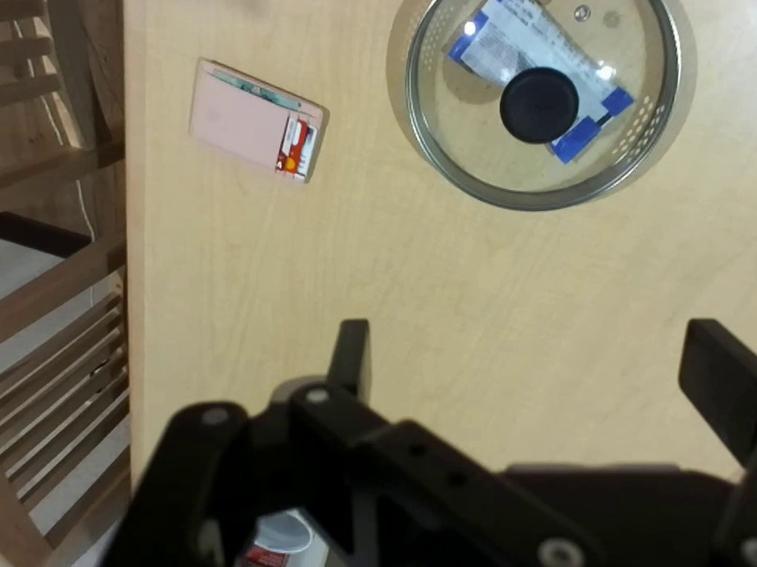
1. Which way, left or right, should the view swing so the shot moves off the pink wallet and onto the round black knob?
right
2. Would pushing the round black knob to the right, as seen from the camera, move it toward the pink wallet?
no
